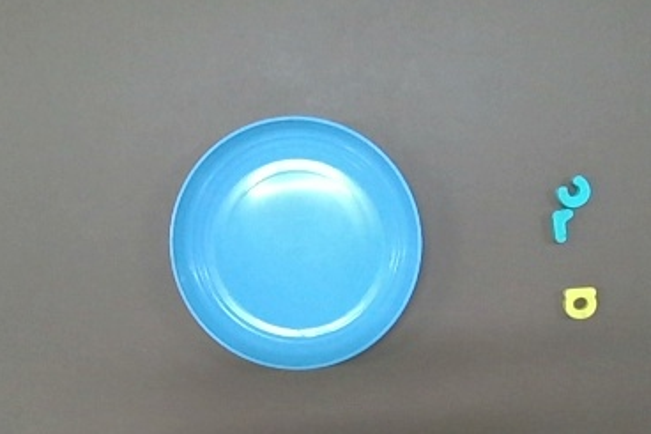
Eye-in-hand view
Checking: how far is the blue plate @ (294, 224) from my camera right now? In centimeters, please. 55.1cm
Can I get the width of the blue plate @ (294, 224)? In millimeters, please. 196mm
